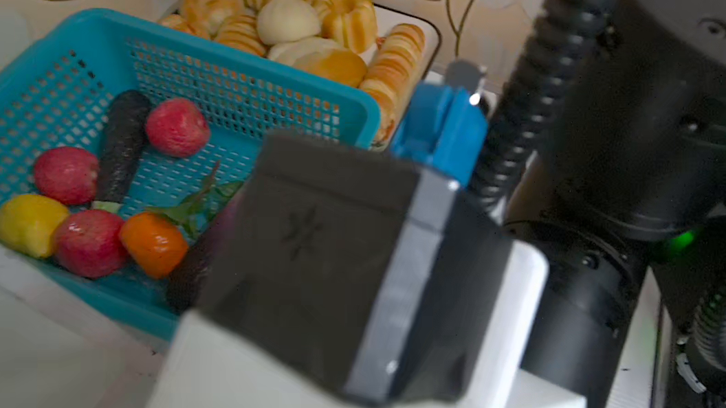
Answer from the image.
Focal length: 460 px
The estimated width of the red fruit at (179, 132) is 5.7 cm.
